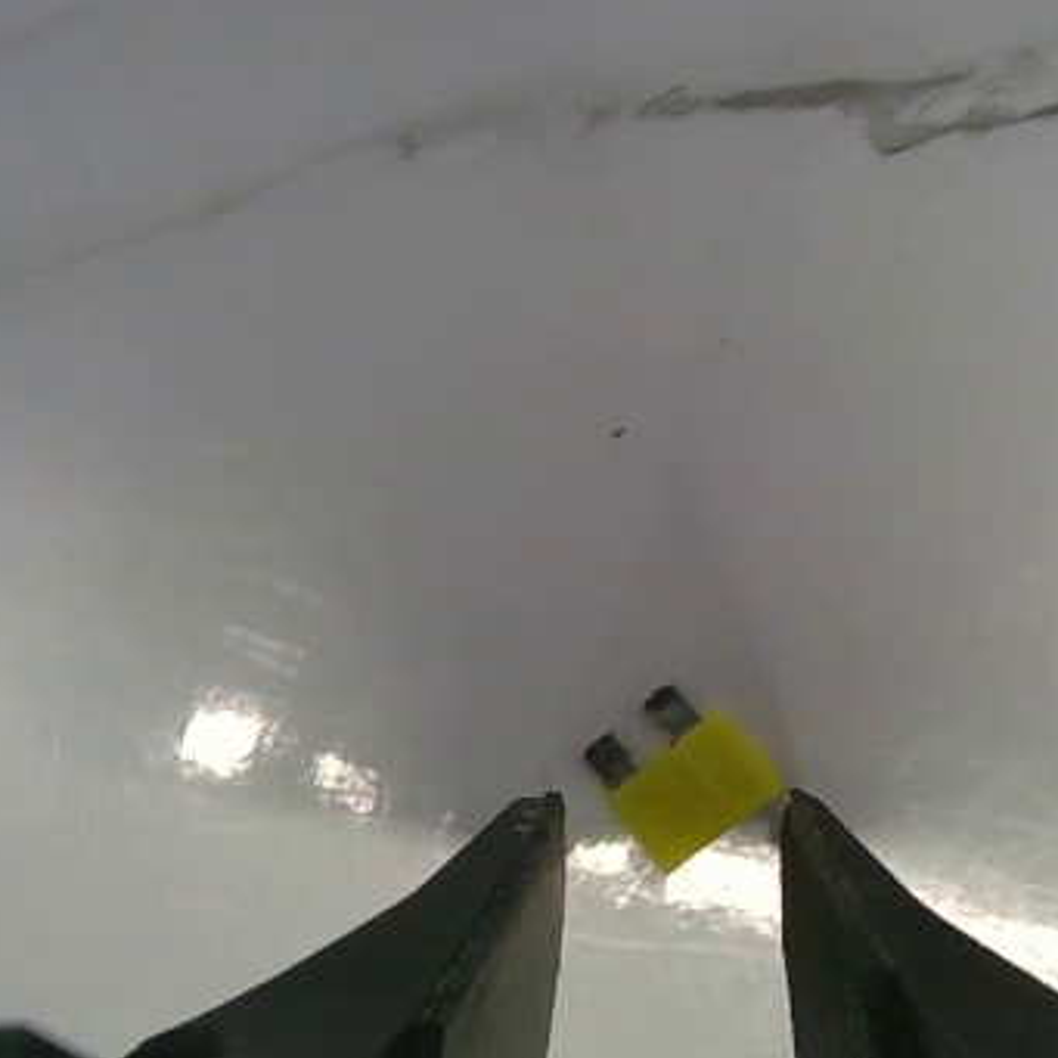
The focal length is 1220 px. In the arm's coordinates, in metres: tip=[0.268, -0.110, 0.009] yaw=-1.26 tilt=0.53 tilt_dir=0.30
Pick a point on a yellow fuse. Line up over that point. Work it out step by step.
Yellow fuse: pixel (715, 777)
Where the gripper would land: (620, 802)
Gap right in the image ≈ 0.012 m
Gap up in the image ≈ 0.004 m
Image right, in the arm's axes = (cos(yaw), sin(yaw)) = (cos(-1.26), sin(-1.26)) = (0.306, -0.952)
Image up, in the arm's axes = (-sin(yaw), cos(yaw)) = (0.952, 0.306)
Move = gap right × image right + gap up × image up = 0.012 × (0.306, -0.952) + 0.004 × (0.952, 0.306) = (0.007, -0.010) m
New position = tip + move = (0.268, -0.110) + (0.007, -0.010) = (0.275, -0.120) m
Length of the move = √(0.007² + (-0.010)²) = 0.012 m
Already lined up (within 0.02 m)? 0.012 < 0.02, so yes
